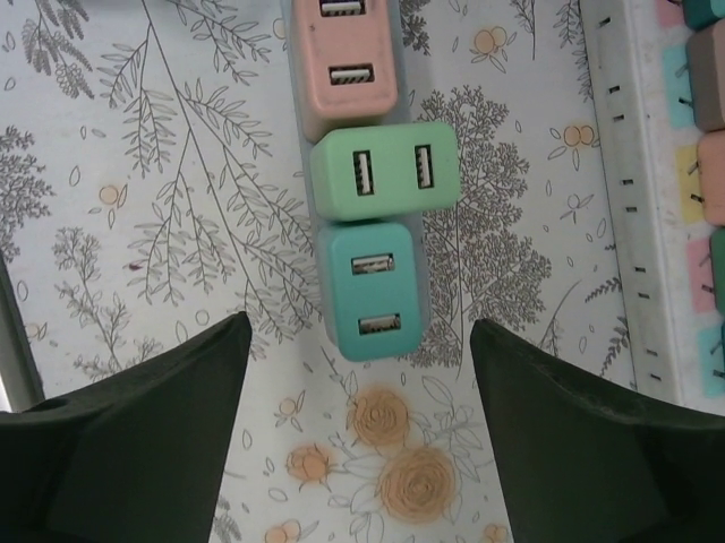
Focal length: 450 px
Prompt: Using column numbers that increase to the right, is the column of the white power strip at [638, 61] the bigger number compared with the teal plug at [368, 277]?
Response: Yes

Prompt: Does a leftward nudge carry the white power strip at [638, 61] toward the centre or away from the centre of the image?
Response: Toward the centre

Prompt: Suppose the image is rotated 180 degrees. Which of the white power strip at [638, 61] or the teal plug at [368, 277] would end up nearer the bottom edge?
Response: The white power strip

